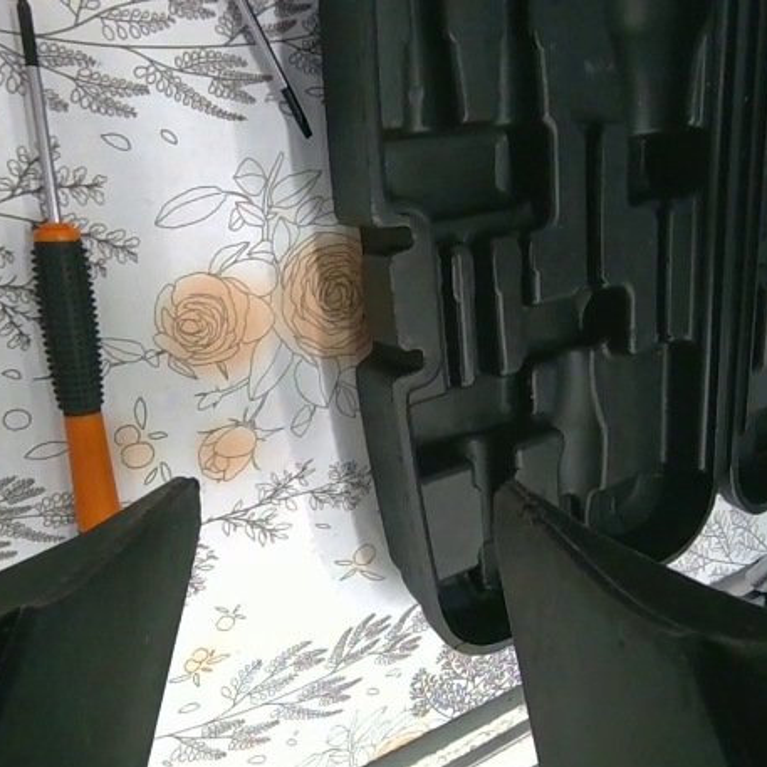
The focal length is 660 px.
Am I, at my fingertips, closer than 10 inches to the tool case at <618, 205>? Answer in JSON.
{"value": true}
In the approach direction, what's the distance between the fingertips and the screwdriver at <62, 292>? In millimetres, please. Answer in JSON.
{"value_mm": 38}
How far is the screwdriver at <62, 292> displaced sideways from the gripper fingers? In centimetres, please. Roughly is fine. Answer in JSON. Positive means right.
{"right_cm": -7}
